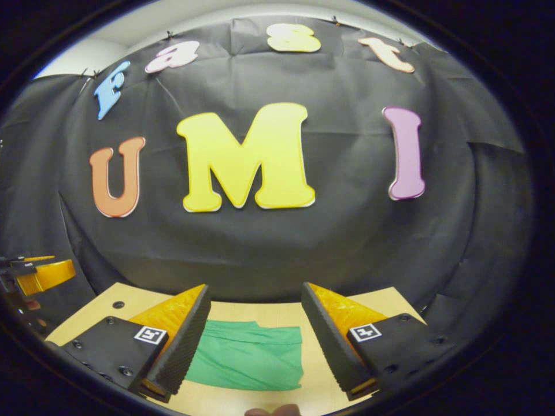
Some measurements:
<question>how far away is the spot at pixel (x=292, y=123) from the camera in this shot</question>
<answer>I'd say 17.5 inches.</answer>
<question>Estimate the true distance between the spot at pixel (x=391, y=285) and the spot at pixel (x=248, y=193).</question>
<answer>Around 25.4 inches, point to point.</answer>
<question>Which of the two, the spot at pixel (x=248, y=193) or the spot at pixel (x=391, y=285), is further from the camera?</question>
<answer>The more distant is the spot at pixel (x=391, y=285).</answer>
